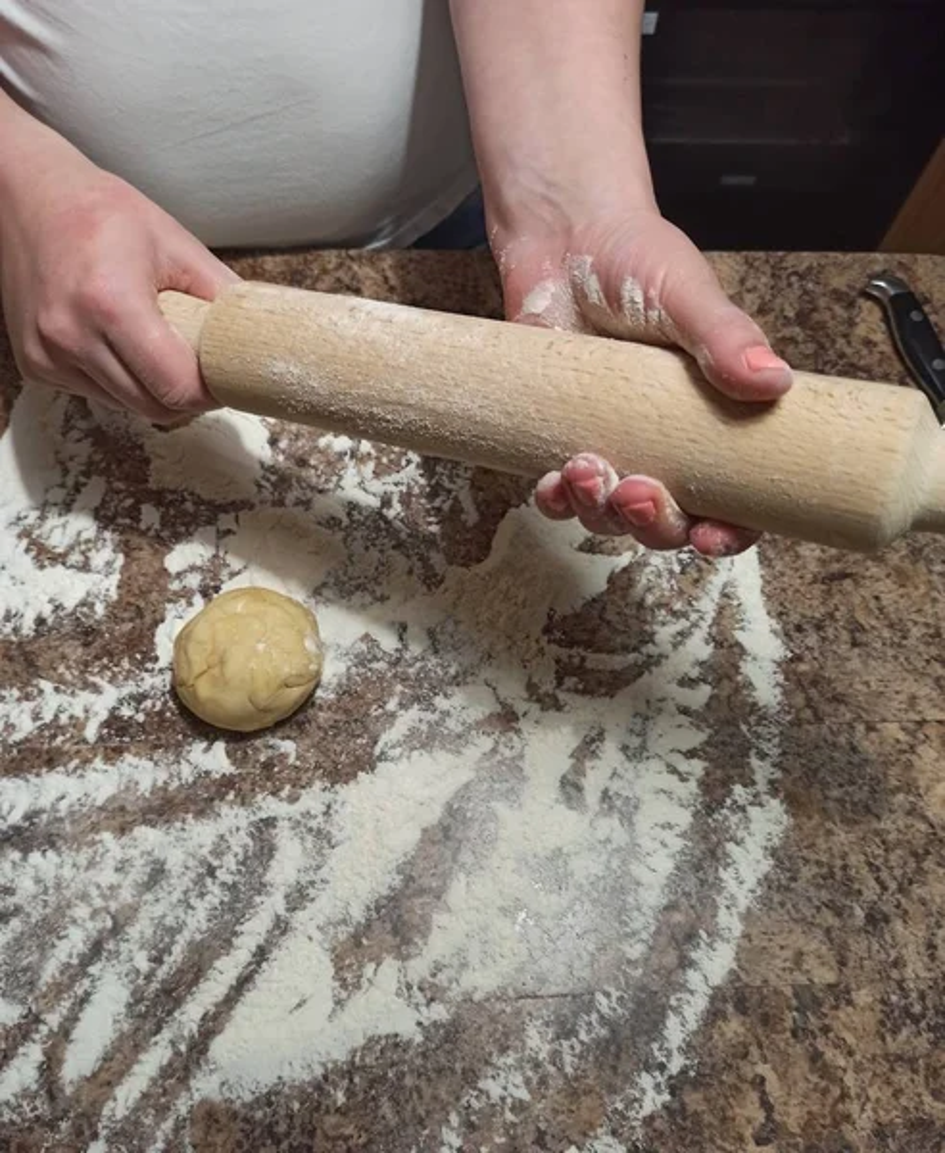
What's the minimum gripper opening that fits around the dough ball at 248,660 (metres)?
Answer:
0.067 m
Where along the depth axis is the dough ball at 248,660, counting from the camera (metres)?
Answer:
0.653 m
